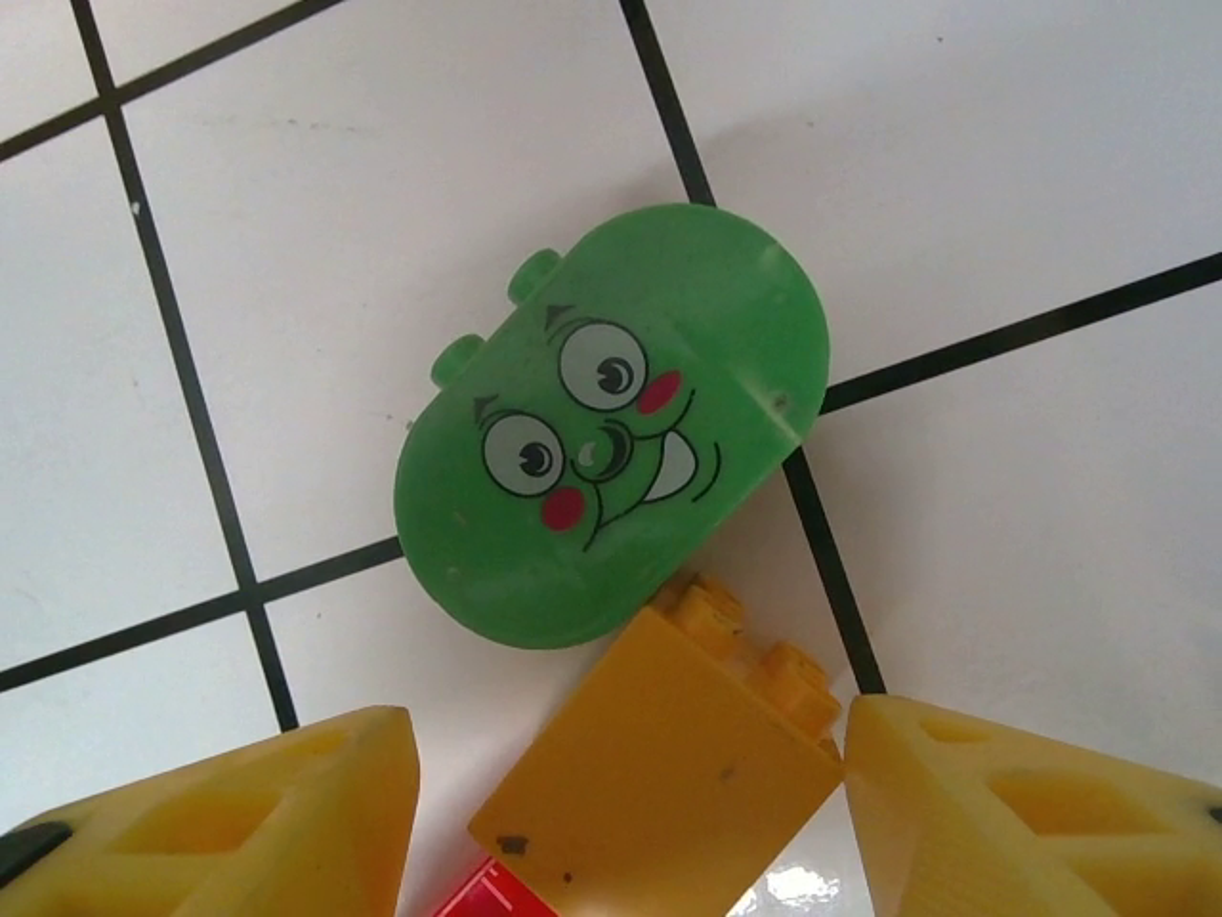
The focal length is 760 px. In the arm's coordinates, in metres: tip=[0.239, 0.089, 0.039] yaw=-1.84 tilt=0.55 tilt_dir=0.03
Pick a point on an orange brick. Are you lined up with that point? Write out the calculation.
Orange brick: pixel (659, 763)
Going straight down, the gripper lands at: (628, 742)
Error right in the image ≈ 0.004 m
Error up in the image ≈ -0.002 m
Image right, in the arm's axes = (cos(yaw), sin(yaw)) = (cos(-1.84), sin(-1.84)) = (-0.266, -0.964)
Image up, in the arm's axes = (-sin(yaw), cos(yaw)) = (0.964, -0.266)
Move = error right × image right + error up × image up = 0.004 × (-0.266, -0.964) + (-0.002) × (0.964, -0.266) = (-0.003, -0.003) m
Target = tip + move = (0.239, 0.089) + (-0.003, -0.003) = (0.236, 0.086) m
Distance to move = √((-0.003)² + (-0.003)²) = 0.004 m
Lined up (within 0.02 m)? 0.004 < 0.02, so yes
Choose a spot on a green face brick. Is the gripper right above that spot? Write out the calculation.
Green face brick: pixel (611, 449)
Going straight down, the gripper lands at: (628, 742)
Error right in the image ≈ -0.001 m
Error up in the image ≈ 0.036 m
Image right, in the arm's axes = (cos(yaw), sin(yaw)) = (cos(-1.84), sin(-1.84)) = (-0.266, -0.964)
Image up, in the arm's axes = (-sin(yaw), cos(yaw)) = (0.964, -0.266)
Move = error right × image right + error up × image up = -0.001 × (-0.266, -0.964) + 0.036 × (0.964, -0.266) = (0.035, -0.009) m
Target = tip + move = (0.239, 0.089) + (0.035, -0.009) = (0.274, 0.080) m
Distance to move = √(0.035² + (-0.009)²) = 0.036 m
Lined up (within 0.02 m)? 0.036 ≥ 0.02, so no
